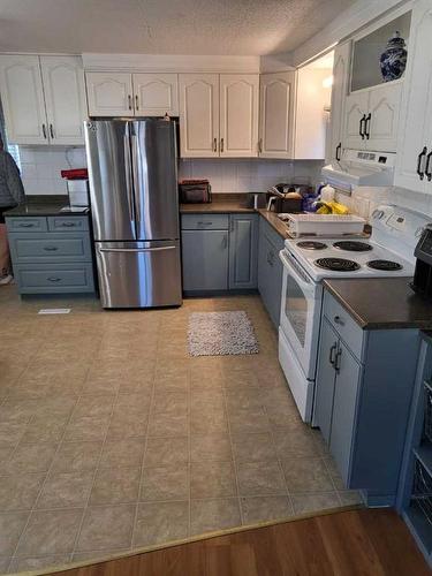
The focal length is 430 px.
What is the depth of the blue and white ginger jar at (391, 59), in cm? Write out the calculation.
Endpoints: (395, 32), (391, 81)
Physical span ≈ 24.1 cm
Apparent span = √((395 - 391)² + (81 - 32)²) = 49 px
Depth = focal length × physical span / apparent span = 430 × 24.1 / 49 = 211.5 cm
